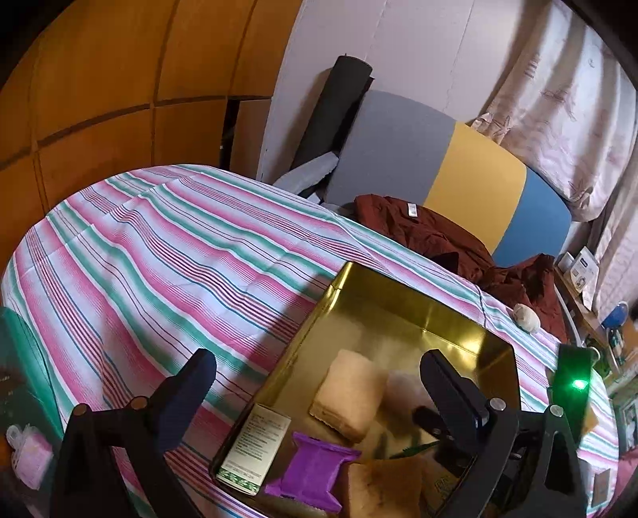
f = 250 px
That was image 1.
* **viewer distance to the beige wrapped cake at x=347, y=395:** 0.19 metres
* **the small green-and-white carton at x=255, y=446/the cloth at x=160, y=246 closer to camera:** The small green-and-white carton
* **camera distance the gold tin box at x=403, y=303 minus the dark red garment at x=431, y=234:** -0.47 metres
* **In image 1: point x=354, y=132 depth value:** 0.83 metres
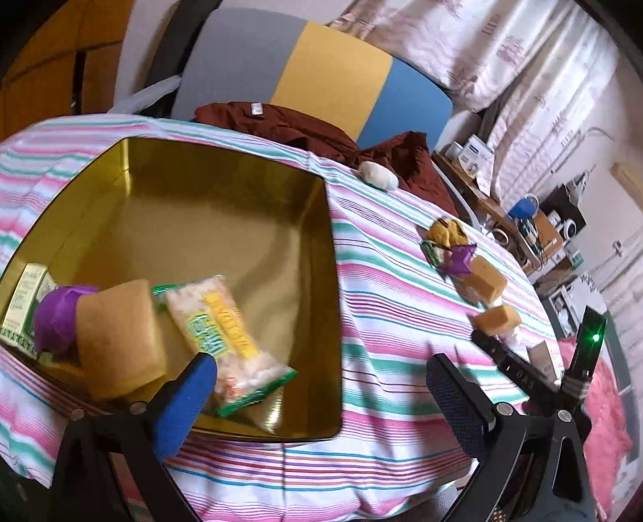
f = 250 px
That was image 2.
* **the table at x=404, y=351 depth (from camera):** 0.24 metres
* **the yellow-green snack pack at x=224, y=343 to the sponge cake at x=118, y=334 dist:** 0.07 metres
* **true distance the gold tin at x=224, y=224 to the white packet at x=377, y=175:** 0.32 metres
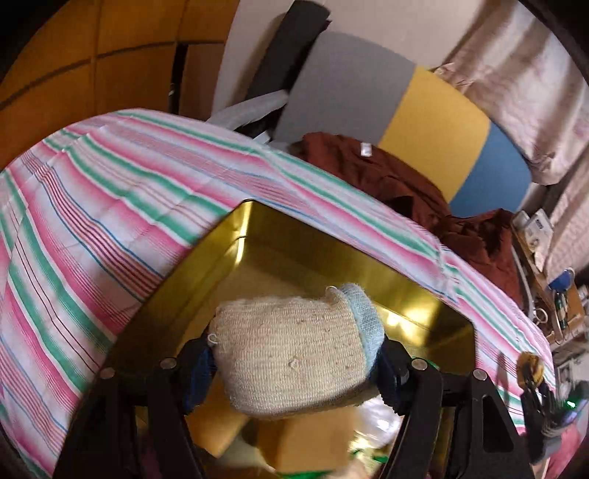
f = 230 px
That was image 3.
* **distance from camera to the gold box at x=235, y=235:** 0.20 metres
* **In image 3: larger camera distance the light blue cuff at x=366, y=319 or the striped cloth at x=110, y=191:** The striped cloth
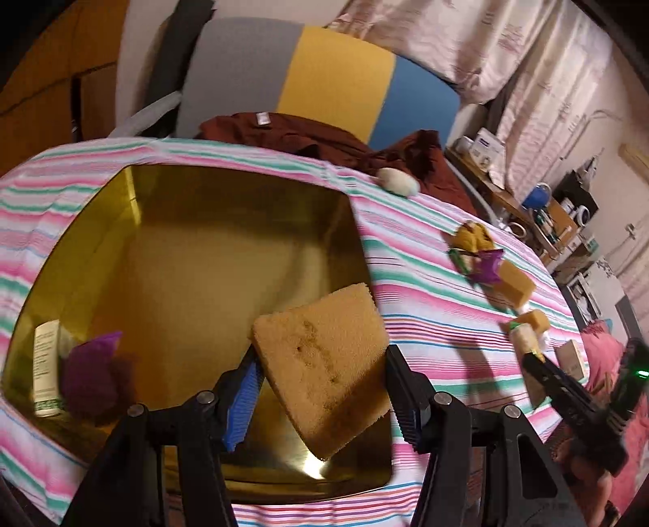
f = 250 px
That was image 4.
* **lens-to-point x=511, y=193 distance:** 1.15 metres
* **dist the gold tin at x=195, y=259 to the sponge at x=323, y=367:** 0.18 metres
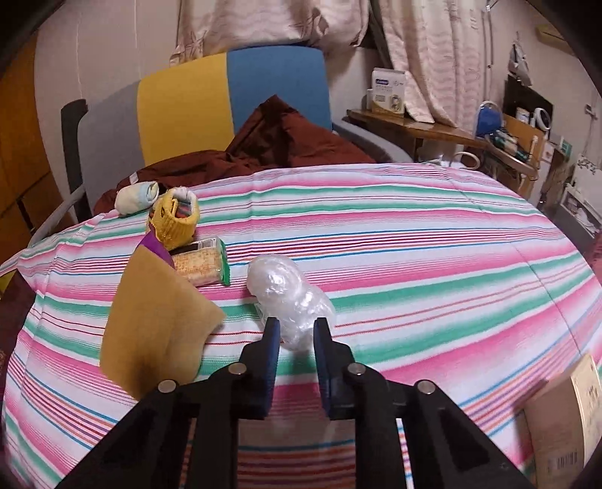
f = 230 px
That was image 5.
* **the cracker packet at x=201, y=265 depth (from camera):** 0.18 metres
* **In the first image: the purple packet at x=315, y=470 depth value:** 0.13 metres
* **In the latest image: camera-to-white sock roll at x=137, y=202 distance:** 0.28 metres
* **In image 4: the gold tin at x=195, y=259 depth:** 0.22 metres
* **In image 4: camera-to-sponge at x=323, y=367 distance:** 0.10 metres
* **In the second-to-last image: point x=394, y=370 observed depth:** 0.09 metres
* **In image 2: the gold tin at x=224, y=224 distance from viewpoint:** 0.26 metres
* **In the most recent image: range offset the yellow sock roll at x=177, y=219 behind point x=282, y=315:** 0.05 metres
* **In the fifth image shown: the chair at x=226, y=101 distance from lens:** 0.66 metres
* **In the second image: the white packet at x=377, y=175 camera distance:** 0.46 metres
